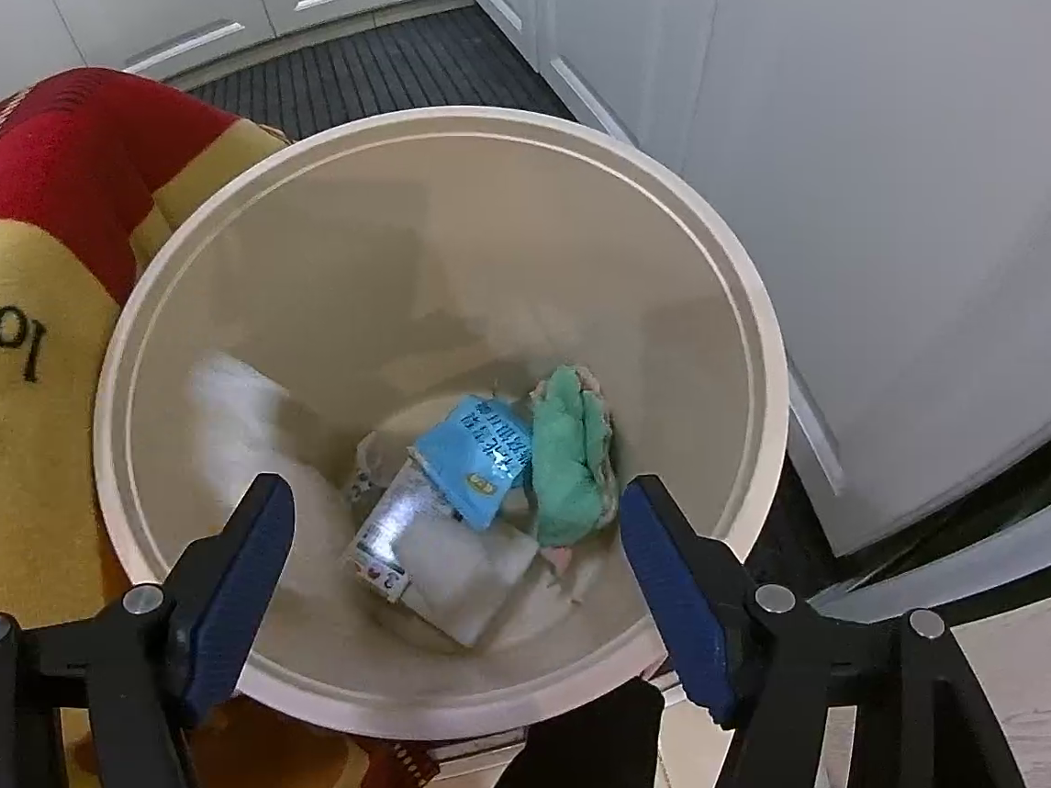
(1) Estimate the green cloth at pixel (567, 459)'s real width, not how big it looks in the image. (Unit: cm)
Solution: 5.3 cm
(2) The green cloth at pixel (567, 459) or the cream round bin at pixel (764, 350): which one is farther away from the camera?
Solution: The green cloth
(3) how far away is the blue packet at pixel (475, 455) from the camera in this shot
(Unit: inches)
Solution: 14.6 in
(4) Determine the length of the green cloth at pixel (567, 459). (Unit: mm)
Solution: 118 mm
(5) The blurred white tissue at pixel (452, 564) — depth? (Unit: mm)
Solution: 332 mm
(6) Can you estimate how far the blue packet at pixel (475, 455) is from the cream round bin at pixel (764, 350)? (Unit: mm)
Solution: 227 mm
